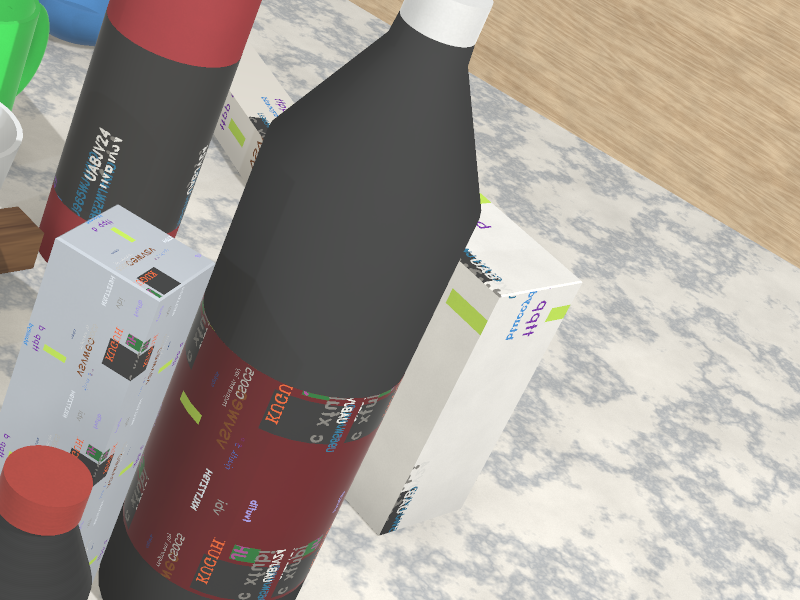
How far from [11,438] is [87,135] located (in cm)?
29.2

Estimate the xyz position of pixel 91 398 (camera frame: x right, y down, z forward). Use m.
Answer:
(-0.111, 0.035, 0.543)

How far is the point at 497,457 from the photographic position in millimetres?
875

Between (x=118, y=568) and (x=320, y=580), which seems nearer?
(x=118, y=568)

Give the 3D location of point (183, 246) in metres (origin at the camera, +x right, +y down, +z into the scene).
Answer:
(-0.079, -0.020, 0.550)

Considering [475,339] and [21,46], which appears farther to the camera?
[21,46]

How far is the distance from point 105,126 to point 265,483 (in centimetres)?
28.7

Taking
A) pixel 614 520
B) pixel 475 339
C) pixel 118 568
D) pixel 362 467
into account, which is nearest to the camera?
pixel 118 568

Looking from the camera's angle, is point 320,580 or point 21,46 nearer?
point 320,580

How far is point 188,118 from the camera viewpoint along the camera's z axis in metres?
0.810

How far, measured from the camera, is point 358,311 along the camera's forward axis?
56.0cm

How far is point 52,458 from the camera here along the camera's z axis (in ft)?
1.671

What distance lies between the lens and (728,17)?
10.307ft

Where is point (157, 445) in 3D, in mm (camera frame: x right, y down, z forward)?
(-101, 60, 626)

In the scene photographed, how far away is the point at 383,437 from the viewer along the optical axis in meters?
0.763

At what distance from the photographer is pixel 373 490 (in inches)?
30.41

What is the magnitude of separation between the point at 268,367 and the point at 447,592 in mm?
233

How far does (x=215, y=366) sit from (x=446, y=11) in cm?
16.6

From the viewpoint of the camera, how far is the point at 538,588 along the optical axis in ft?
2.592

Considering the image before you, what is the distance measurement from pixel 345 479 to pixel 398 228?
0.429ft

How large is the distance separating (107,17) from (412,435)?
10.83 inches

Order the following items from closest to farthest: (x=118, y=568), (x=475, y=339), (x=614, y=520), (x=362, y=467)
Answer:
(x=118, y=568) → (x=475, y=339) → (x=362, y=467) → (x=614, y=520)

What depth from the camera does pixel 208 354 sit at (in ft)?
1.941
